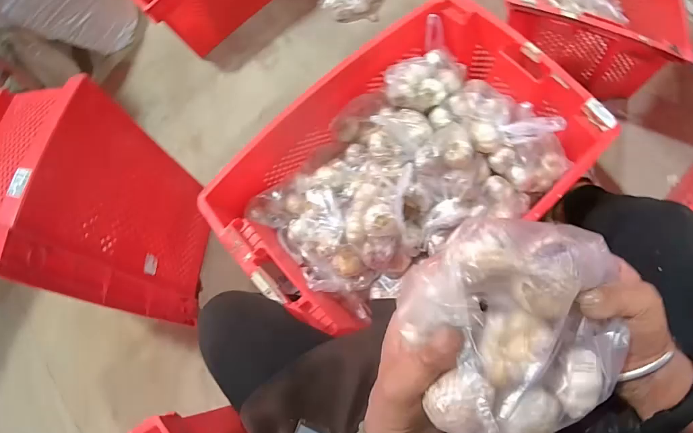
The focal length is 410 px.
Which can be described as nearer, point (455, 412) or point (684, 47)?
point (455, 412)

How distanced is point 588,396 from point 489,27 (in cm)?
66.6

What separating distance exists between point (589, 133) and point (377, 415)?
600 millimetres

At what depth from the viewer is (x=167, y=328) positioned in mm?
923

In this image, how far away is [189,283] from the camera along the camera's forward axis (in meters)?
0.886

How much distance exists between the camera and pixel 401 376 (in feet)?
0.784

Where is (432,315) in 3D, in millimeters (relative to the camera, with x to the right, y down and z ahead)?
(50, 58, 233)

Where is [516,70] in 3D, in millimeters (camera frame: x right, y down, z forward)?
(296, -276, 677)

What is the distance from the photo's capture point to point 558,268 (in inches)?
8.37

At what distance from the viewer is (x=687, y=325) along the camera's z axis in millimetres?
364

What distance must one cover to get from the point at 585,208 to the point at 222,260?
2.941ft

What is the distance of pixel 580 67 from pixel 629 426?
2.944 ft

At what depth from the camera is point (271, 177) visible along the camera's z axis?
78.2 cm

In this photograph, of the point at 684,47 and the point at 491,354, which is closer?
the point at 491,354

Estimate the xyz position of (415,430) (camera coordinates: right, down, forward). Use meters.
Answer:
(0.045, 0.149, 0.258)

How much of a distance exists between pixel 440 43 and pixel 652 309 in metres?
0.683

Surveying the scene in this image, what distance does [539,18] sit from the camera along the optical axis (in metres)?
0.719

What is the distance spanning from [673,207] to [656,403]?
33.1 cm

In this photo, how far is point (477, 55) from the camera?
0.801 metres

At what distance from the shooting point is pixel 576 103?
0.619 metres
